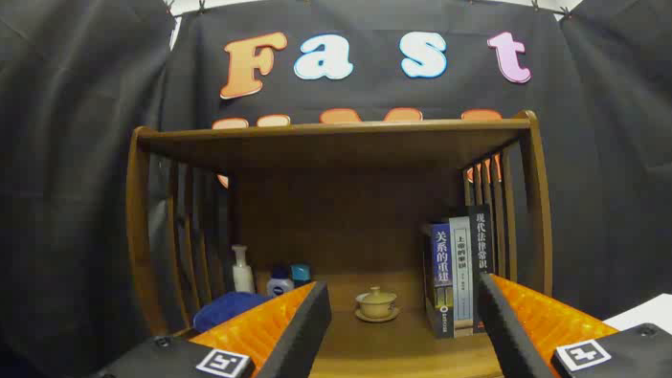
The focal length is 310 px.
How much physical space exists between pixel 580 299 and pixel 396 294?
1047 mm

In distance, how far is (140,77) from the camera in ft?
3.27

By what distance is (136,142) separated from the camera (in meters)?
0.40

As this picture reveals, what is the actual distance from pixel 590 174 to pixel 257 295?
4.925ft

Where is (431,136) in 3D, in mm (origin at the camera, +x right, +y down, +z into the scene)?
(131, -83, 415)

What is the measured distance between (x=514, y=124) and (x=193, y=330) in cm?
65.4

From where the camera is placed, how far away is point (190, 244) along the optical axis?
1.776ft

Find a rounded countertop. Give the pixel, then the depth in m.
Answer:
(406, 365), 0.417 m

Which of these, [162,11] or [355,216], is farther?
[162,11]

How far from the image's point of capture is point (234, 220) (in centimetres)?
73.9

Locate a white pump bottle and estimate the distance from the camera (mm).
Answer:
(243, 270), 672 mm

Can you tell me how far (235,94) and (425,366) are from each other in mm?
1420

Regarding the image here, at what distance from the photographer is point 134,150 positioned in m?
0.40

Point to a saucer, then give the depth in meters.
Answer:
(376, 317), 0.595 meters

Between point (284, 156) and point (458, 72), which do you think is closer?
point (284, 156)

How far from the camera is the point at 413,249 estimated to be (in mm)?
699

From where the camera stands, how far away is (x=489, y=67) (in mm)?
1386

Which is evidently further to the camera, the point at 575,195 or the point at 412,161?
the point at 575,195

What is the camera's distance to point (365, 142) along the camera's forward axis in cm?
44.6

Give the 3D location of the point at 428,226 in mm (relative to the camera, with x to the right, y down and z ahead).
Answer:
(159, 78, 531)
